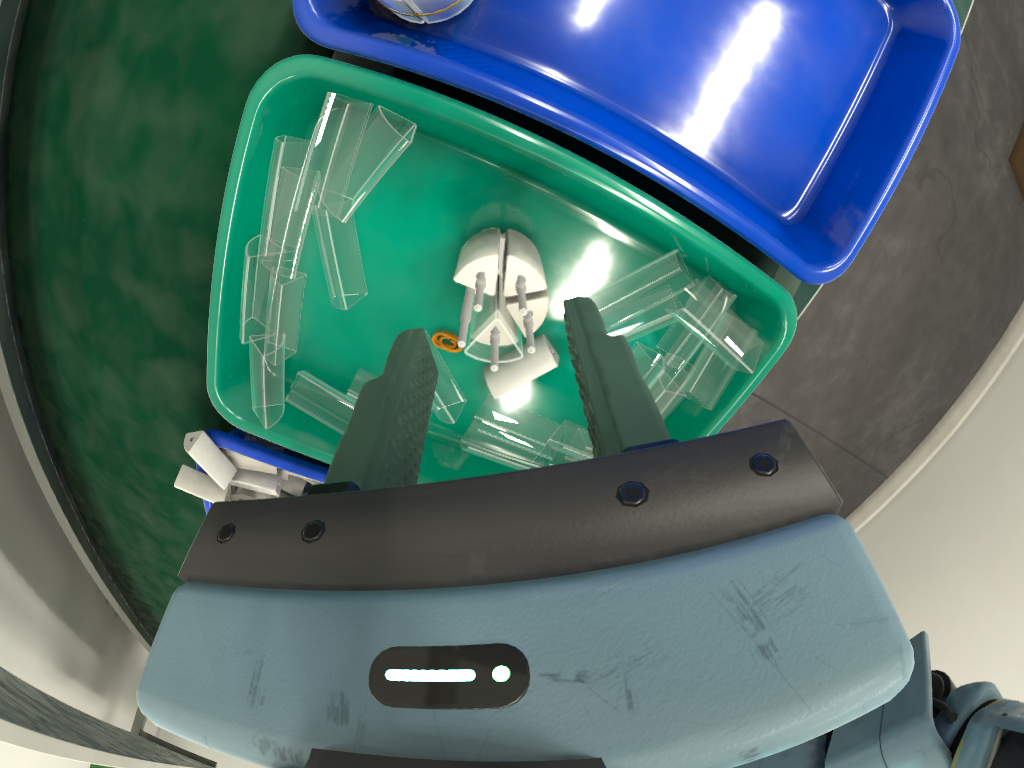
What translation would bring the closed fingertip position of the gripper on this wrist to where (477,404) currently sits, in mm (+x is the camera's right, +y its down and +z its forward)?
(-17, 29, 124)

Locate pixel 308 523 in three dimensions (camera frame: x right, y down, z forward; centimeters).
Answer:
(-3.4, 2.3, 6.5)

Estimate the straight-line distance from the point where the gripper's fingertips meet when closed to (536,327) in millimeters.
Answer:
39

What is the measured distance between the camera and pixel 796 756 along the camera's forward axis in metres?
0.244

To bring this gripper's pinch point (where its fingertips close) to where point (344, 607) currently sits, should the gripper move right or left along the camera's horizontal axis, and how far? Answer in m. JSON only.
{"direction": "left", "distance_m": 0.018}

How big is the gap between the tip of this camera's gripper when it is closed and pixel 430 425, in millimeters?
149

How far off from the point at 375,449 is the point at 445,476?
18.1 cm

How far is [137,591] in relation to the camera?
535 millimetres

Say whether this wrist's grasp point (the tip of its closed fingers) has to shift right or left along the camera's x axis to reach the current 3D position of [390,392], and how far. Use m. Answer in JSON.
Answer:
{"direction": "left", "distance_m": 0.028}

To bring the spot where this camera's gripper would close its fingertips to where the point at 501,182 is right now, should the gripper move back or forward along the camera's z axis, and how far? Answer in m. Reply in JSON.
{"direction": "forward", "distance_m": 0.046}

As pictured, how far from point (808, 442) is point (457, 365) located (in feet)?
5.273

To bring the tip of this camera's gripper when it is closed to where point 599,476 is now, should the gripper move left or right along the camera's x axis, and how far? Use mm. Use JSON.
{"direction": "right", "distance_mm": 18}

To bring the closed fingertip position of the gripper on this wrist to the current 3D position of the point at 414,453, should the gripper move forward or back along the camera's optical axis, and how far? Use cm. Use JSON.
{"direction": "back", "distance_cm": 3.4}

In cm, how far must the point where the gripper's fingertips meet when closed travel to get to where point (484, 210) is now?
8.9

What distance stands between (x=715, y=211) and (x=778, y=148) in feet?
0.246

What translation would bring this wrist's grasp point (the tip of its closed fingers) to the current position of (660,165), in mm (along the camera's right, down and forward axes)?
(66, -73, 6)

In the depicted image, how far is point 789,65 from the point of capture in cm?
15.3

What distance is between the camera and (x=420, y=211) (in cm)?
20.5

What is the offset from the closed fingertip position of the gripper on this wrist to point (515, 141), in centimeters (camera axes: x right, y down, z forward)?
(0.6, -7.8, 0.1)

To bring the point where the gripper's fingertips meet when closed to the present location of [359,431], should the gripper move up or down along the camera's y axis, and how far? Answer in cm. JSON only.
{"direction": "down", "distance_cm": 2.8}
